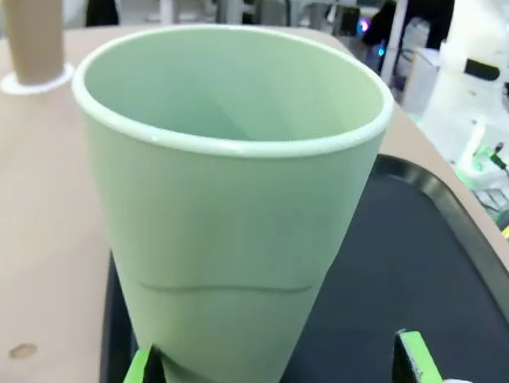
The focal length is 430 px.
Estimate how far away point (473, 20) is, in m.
0.526
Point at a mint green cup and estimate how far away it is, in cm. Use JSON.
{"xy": [244, 209], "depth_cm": 8.2}
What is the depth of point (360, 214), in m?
0.315
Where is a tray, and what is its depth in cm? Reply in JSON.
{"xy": [415, 266], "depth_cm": 27.9}
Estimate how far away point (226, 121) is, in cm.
15.4
